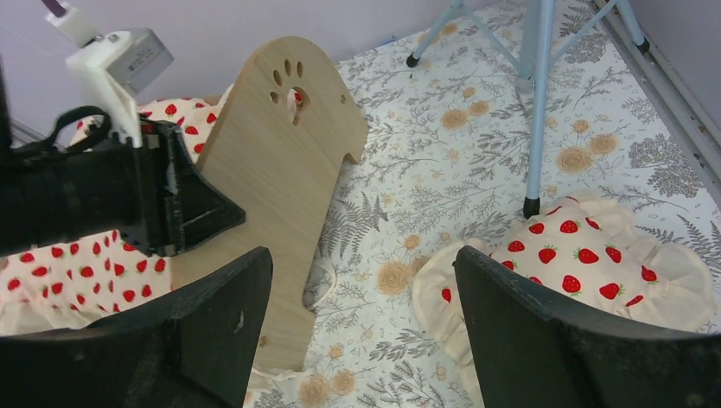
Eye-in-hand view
Prompt: Which is nearer to the camera, would you say: point (474, 279) or point (446, 252)?
Response: Point (474, 279)

Prompt: Point (284, 56) is how far from the camera (mm)? Write numbers in words.
Response: Three hundred ninety-seven millimetres

Prompt: Does the camera see point (594, 390) from a shorter distance than point (285, 194)? (Y/N)
Response: Y

Prompt: Would you say point (433, 63) sits under 900 millimetres away from the camera? (Y/N)
Response: Y

Prompt: how far away is point (79, 216) from the camera in this shot
Report lengths in mm. Write numbers in words.
Response: Two hundred thirty millimetres

Prompt: Distance between point (79, 216) and point (284, 56) please
Report lengths in mm. Write numbers in words.
Response: Two hundred fifty-two millimetres

Prompt: What's the straight distance from point (433, 63) over to point (594, 390) (mm)? Write numbers in words.
Response: Six hundred fifty-nine millimetres

Prompt: How much distance lies between point (446, 252) and point (474, 279), point to point (mm)? Write numbers in words.
Response: Three hundred twenty-eight millimetres

